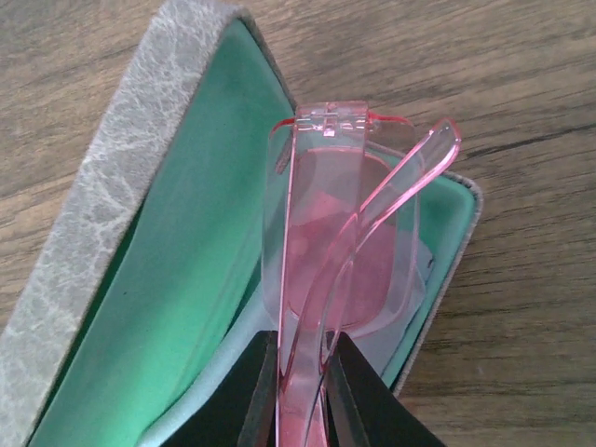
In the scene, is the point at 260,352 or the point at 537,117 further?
the point at 537,117

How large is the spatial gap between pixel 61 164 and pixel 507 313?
222 millimetres

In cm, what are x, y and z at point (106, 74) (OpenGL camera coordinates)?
(-10.4, 8.1, -19.7)

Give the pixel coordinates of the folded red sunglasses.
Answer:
(340, 242)

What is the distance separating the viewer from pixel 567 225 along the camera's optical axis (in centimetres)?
11.3

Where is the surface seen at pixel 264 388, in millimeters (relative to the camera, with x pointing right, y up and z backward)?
(-6, -30, -65)

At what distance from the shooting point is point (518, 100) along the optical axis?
124mm

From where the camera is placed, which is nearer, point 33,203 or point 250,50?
point 250,50

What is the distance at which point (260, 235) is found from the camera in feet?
0.426

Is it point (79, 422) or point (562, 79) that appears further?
point (562, 79)

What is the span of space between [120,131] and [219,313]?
78 millimetres

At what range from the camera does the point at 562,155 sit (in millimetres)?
117

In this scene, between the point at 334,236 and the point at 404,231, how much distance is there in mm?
27

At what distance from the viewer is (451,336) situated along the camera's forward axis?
0.120 metres

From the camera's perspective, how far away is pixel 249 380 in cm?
6.8

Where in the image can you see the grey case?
(102, 214)

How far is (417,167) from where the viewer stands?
116 millimetres

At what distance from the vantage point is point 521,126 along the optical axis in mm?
122

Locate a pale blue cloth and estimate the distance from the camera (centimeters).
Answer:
(200, 377), 13.1 centimeters

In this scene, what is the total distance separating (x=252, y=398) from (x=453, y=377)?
0.085m
